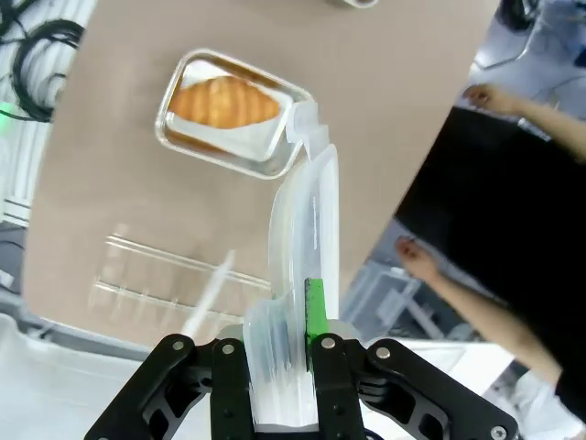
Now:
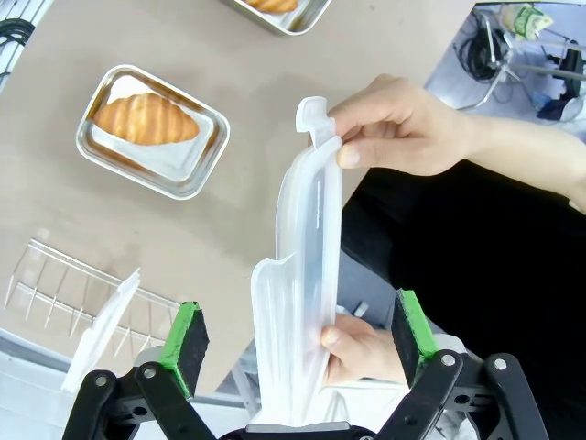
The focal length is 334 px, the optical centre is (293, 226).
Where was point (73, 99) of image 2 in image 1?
[143, 90]
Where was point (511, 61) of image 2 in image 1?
[544, 12]
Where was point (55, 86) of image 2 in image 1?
[121, 79]
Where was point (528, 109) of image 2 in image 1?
[565, 58]
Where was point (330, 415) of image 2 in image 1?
hidden
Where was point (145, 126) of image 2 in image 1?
[228, 110]
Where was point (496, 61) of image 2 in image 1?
[530, 13]
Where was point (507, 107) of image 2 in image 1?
[545, 58]
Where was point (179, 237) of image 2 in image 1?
[267, 216]
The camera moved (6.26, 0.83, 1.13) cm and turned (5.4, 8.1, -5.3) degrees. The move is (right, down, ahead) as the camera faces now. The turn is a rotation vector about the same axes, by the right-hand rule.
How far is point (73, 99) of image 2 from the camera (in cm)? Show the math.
Same point in image 1: (143, 90)
Lens distortion: too large to triangulate
Depth by eye ≈ 36.0 cm
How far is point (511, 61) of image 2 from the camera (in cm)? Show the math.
Same point in image 1: (544, 12)
Lens distortion: too large to triangulate
Depth by eye ≈ 176.5 cm
